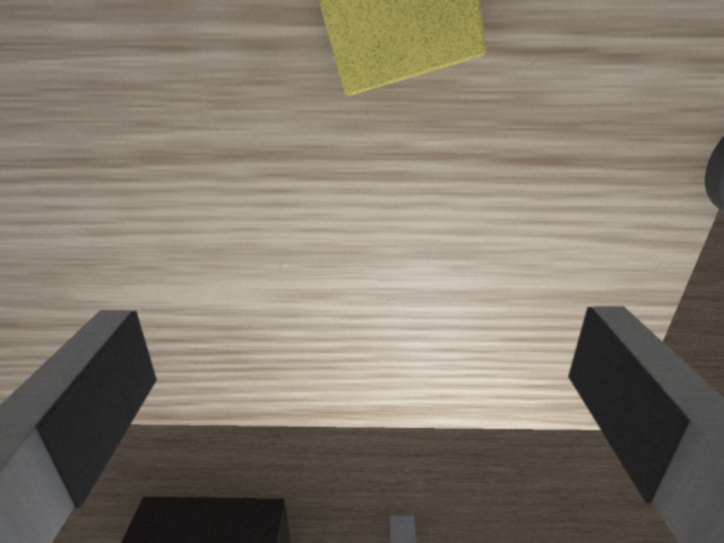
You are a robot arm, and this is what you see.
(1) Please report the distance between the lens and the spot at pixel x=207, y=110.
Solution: 31.9 centimeters
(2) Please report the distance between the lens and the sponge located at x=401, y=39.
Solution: 26.9 centimeters
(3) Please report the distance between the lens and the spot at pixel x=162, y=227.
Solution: 36.6 centimeters
